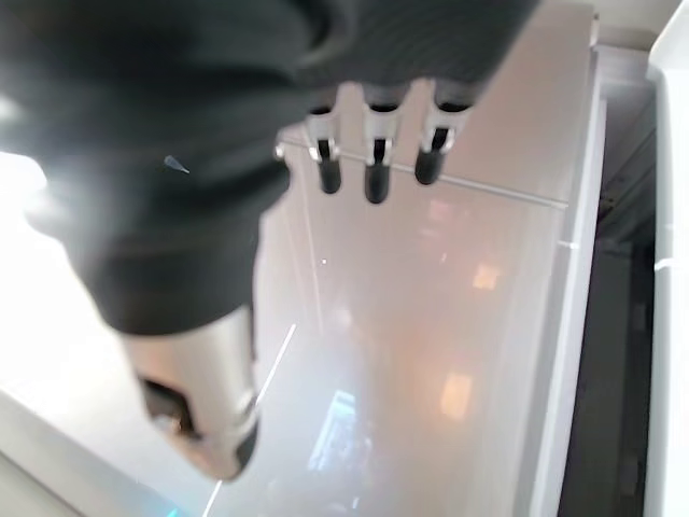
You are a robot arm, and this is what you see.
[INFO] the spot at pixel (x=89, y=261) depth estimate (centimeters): 5.7
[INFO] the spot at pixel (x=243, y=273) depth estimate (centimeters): 7.0
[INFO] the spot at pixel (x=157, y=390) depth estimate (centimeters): 7.4
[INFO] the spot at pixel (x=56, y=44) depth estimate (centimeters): 4.1
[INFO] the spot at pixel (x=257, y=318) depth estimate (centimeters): 37.0
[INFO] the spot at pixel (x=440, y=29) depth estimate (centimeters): 6.4
